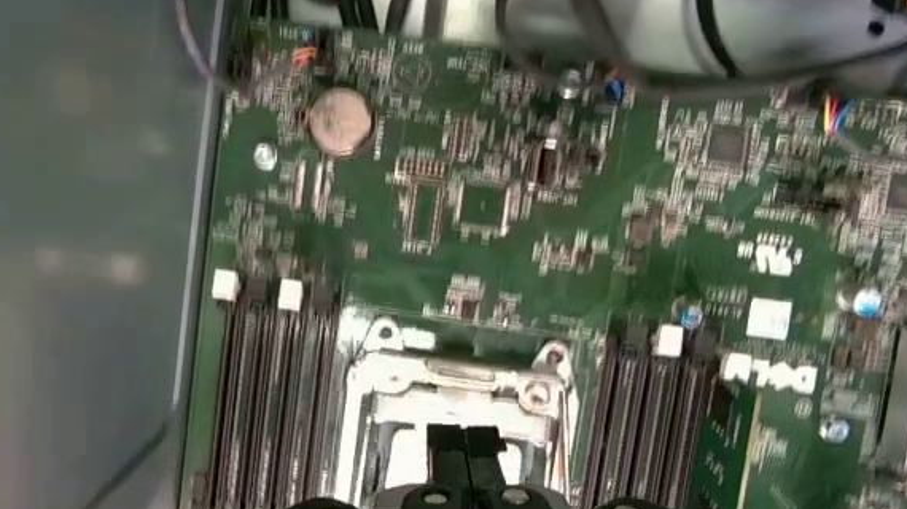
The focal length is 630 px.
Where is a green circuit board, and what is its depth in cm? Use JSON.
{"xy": [465, 198], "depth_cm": 20.5}
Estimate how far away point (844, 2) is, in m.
0.21
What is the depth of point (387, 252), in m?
0.21
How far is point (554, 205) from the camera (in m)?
0.20
